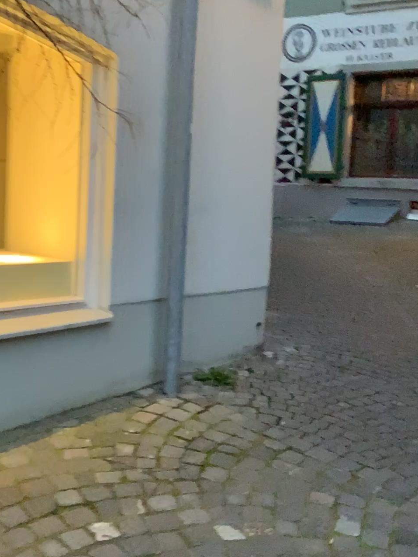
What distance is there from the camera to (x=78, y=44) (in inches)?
95.1

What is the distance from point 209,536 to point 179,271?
1.50 metres

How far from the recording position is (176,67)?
3.08 meters

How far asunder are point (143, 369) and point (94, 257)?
0.62 meters

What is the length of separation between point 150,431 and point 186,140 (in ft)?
4.35

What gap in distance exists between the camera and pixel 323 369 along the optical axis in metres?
3.99

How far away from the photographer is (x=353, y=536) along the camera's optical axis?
7.39ft

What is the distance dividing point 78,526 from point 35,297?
1104 mm

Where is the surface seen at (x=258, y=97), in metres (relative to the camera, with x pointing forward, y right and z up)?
(3.71, 0.26, 0.97)

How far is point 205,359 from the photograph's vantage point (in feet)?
12.3

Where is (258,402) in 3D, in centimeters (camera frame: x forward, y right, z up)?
(335, 23, -59)

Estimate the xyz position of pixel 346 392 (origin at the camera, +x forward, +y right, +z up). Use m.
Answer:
(3.64, 0.71, -0.58)

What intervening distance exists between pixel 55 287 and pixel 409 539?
1712 mm

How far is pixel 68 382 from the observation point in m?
2.99

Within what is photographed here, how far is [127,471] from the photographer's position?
8.29 feet

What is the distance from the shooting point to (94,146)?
2.86 m

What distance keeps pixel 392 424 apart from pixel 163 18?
6.92 ft

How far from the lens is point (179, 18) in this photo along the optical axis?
3.06 m
